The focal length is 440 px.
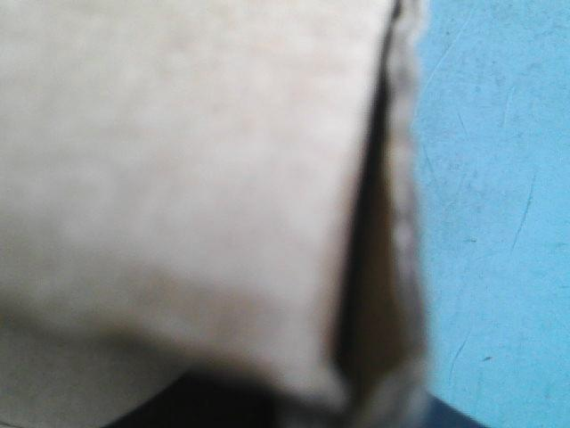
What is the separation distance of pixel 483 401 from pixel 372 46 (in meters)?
0.195

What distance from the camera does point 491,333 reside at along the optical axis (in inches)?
8.60

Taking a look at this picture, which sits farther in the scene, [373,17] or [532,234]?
[373,17]

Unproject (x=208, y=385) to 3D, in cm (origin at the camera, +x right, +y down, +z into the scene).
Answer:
(-1.2, 3.1, 7.1)

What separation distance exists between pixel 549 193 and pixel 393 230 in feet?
0.284

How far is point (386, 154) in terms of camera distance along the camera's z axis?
24.3 centimetres

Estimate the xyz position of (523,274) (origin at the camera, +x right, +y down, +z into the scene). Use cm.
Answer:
(12.2, 4.1, 22.6)

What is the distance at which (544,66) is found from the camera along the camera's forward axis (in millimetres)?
256

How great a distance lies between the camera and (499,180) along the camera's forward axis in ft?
0.785

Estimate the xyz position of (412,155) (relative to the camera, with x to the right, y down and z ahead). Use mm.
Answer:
(71, -21, 243)

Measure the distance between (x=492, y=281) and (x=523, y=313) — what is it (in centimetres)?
2.1

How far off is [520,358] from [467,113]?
13.0 centimetres

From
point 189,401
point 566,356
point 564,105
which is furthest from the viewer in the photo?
point 564,105

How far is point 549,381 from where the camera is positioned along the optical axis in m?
0.212

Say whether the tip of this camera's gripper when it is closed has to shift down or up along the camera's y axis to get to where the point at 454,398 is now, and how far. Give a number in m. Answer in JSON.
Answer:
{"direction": "down", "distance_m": 0.065}

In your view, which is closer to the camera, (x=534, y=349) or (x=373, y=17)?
(x=534, y=349)

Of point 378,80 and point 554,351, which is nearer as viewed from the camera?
point 554,351

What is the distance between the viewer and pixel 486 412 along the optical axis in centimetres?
20.9

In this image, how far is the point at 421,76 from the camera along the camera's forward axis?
10.05 inches

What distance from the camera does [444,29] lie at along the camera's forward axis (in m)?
0.263

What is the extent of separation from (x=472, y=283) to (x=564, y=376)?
0.194 feet

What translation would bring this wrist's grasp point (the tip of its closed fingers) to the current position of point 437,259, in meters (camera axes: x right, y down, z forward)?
(0.078, 0.002, 0.106)

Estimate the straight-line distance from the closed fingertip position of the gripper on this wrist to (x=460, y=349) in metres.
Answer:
0.134

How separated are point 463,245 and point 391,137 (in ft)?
0.226

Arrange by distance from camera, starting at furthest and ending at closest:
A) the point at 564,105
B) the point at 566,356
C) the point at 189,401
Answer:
1. the point at 564,105
2. the point at 566,356
3. the point at 189,401

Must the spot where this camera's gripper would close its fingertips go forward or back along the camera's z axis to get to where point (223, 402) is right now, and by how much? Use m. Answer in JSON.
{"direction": "back", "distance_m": 0.057}

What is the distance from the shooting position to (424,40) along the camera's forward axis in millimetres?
261
